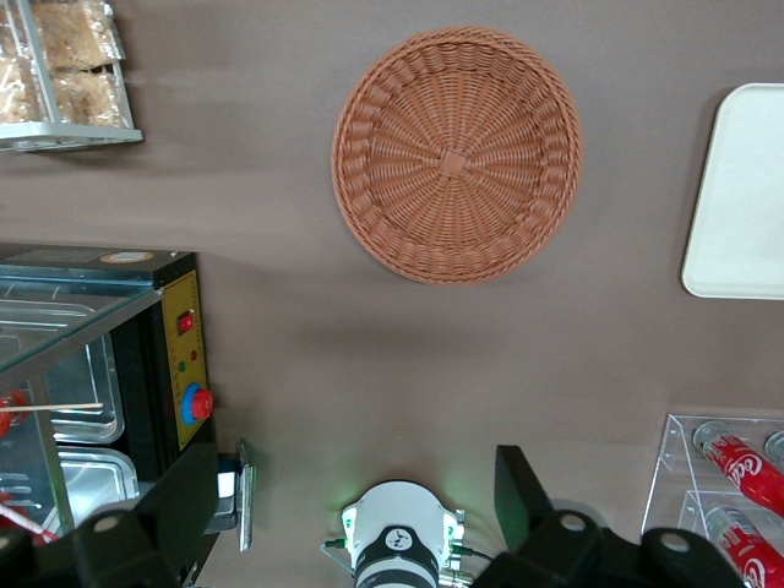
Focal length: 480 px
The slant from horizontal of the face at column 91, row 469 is 1°.
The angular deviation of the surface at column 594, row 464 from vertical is 90°.
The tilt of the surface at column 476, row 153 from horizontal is 0°.
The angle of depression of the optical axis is 72°.
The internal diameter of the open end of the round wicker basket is 27.6 cm.
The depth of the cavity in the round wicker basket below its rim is 4.6 cm.
